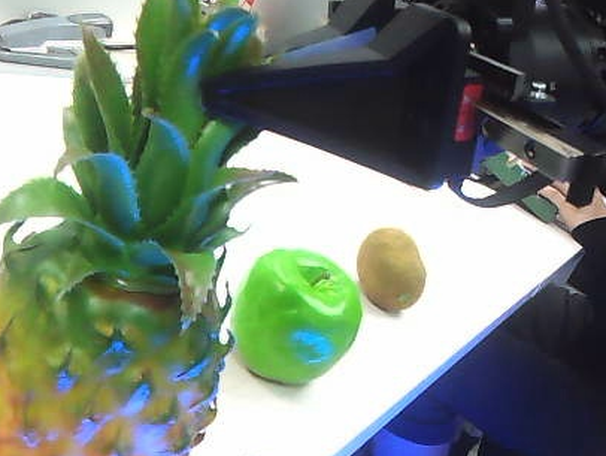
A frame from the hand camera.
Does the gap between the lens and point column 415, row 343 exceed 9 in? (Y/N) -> Y
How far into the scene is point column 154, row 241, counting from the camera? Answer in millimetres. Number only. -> 212
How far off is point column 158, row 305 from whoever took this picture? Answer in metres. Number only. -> 0.226
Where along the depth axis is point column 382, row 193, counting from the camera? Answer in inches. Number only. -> 31.1
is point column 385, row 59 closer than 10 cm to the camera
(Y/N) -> N
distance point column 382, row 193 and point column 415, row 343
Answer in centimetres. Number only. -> 29.5
